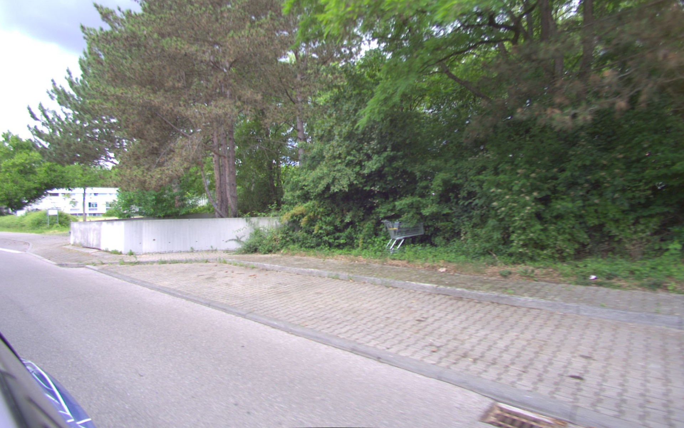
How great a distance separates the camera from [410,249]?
9.13 m

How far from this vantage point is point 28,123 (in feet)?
72.4

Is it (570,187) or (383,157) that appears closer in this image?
(570,187)

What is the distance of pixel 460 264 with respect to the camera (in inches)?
293

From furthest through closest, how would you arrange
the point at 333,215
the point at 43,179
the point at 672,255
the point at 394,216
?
1. the point at 43,179
2. the point at 333,215
3. the point at 394,216
4. the point at 672,255

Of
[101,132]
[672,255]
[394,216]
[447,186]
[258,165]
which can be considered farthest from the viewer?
[101,132]

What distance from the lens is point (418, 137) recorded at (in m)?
9.51

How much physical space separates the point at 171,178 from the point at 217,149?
272 centimetres

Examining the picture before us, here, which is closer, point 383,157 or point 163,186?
point 383,157

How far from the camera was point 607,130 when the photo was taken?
7089mm

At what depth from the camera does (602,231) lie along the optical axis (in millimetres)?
6980

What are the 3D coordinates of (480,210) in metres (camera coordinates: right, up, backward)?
(3.46, 0.04, -8.53)

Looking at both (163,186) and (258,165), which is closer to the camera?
(163,186)

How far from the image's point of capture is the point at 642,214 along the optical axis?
6.48 meters

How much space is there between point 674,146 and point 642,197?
0.97 metres

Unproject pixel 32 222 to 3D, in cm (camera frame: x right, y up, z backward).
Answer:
(-2724, -84, -3180)

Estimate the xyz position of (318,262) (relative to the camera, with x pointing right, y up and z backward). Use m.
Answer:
(-0.47, -1.24, -9.22)

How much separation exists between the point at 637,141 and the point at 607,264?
2.28 m

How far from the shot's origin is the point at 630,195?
6.33m

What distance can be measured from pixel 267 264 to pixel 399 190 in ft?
14.3

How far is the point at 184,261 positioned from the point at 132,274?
172cm

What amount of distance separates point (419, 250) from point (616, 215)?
13.4 feet

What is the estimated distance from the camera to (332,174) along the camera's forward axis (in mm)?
10341
